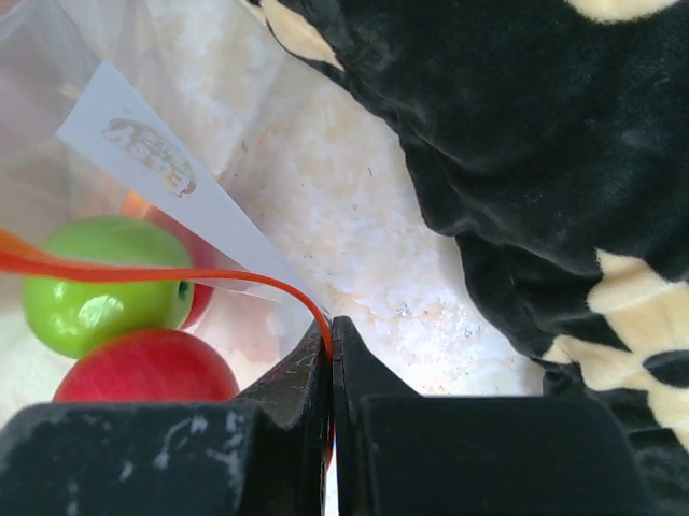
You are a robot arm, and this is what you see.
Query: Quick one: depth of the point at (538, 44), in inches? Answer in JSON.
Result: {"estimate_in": 6.6}
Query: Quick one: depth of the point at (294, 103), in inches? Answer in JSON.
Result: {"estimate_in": 13.5}
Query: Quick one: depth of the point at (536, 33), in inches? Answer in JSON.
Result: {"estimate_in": 6.6}
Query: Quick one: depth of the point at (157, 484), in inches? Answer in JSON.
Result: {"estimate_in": 1.2}
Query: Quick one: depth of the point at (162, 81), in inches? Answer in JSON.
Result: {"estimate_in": 13.7}
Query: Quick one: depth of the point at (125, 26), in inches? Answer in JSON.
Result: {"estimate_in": 13.6}
